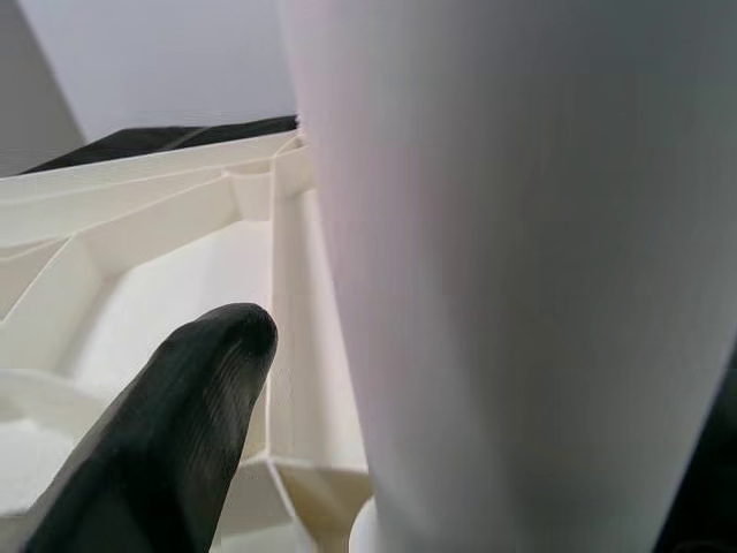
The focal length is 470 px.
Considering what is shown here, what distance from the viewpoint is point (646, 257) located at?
46 mm

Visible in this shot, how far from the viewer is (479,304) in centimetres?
5.1

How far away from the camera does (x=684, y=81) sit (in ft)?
0.126

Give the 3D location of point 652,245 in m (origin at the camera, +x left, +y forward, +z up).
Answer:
(-0.027, 0.045, 0.003)

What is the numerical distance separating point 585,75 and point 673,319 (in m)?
0.028

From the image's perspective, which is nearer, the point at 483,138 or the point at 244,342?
the point at 483,138

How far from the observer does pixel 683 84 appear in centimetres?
3.8

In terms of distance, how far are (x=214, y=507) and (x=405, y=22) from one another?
6.9 cm

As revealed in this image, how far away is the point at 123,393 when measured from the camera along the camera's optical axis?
0.287 feet

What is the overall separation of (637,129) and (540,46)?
0.036 ft

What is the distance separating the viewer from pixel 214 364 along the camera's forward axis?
70mm

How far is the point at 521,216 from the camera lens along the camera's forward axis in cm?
4.4

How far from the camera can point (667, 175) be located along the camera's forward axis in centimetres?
4.2

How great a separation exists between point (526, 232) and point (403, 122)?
17 millimetres

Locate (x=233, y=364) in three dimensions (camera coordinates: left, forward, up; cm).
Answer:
(2.2, 7.4, -1.5)

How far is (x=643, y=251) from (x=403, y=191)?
25 mm

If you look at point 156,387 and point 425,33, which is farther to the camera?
point 156,387

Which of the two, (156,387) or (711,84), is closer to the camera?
(711,84)

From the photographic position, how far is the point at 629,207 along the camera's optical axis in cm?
4.3

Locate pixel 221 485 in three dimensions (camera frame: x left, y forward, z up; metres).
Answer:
(0.023, 0.072, -0.033)
